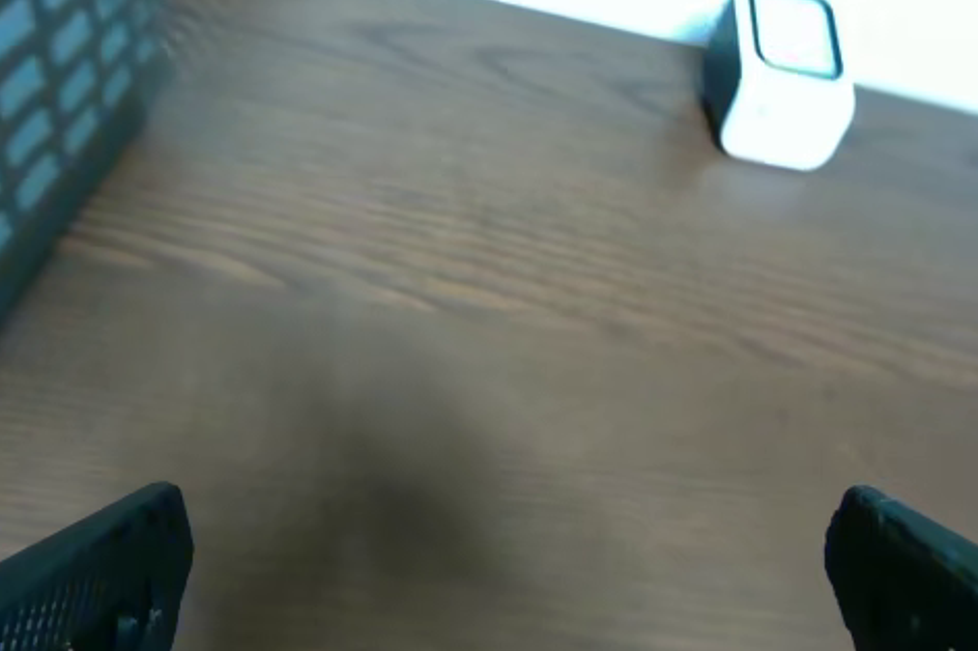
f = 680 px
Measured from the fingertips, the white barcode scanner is 44.6 cm away.
